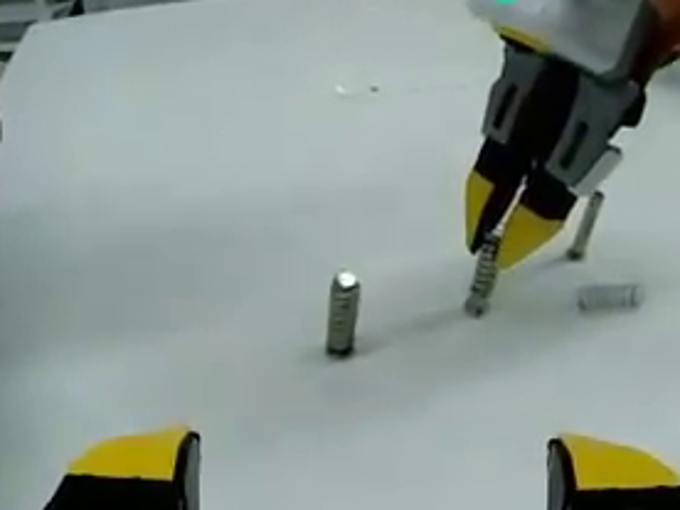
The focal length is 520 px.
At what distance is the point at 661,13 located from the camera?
0.651 feet

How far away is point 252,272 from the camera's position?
358 mm

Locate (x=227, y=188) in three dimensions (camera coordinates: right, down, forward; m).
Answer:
(-0.097, -0.056, 0.438)

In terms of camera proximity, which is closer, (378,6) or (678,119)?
(678,119)

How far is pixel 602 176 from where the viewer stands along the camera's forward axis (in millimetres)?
244

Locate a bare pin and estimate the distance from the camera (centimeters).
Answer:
[587, 225], 36.4 centimeters

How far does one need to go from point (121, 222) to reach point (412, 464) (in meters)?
0.287

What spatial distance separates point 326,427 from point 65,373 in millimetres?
159

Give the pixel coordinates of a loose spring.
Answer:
(612,299)

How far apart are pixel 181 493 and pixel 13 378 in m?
0.256

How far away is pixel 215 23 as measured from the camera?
2.805 feet

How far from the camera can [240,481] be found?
24.0 centimetres

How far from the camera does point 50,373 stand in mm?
276

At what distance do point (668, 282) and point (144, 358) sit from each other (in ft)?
1.275

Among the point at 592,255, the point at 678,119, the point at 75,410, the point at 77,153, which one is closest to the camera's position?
the point at 75,410

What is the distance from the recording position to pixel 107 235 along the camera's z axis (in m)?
0.379

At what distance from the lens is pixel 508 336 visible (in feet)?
1.052

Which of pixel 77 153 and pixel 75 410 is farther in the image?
pixel 77 153

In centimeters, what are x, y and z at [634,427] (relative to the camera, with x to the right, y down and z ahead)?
(17.0, 10.7, 26.1)
